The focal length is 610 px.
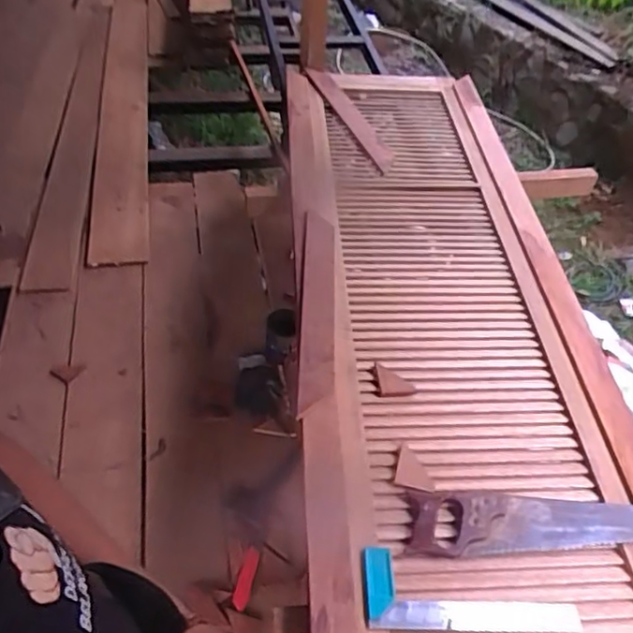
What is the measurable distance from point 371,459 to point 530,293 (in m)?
0.552

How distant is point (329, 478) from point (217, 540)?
0.524 metres

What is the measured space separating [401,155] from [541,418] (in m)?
0.823

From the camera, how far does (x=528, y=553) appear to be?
0.942 metres

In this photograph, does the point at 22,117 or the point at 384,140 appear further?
the point at 22,117

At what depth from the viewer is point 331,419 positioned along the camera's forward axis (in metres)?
1.062

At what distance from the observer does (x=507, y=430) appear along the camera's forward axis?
1102mm

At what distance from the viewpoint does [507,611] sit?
88.7cm

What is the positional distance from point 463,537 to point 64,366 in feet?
3.671

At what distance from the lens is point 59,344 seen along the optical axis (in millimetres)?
1637

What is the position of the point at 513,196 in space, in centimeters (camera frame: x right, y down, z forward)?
(50.7, -31.0, 157.9)

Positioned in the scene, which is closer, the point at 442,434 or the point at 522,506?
the point at 522,506

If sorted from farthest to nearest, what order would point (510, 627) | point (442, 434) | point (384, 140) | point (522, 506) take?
point (384, 140)
point (442, 434)
point (522, 506)
point (510, 627)

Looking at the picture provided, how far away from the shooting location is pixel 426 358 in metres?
1.203

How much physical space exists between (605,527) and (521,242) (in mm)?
657

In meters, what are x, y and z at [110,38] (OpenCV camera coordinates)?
(-0.766, -1.034, 2.285)

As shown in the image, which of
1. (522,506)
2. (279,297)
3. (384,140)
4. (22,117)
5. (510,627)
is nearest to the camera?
(510,627)

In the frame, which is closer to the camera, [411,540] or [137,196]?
[411,540]

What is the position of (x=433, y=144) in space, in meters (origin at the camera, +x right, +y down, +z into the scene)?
(0.316, -0.466, 1.662)

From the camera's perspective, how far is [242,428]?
1.598 m

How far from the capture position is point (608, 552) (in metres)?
0.951

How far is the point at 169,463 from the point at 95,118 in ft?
4.228

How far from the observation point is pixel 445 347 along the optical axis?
1.230m
